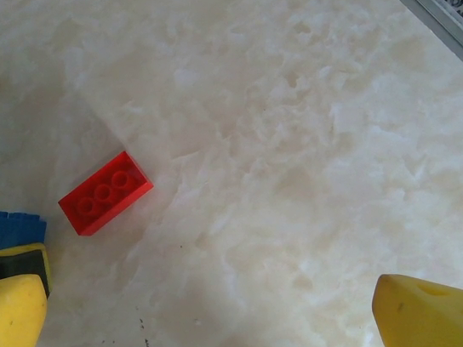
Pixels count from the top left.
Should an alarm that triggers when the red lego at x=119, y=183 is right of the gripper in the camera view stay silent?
yes
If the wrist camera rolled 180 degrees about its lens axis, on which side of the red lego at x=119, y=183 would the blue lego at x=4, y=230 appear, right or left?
right
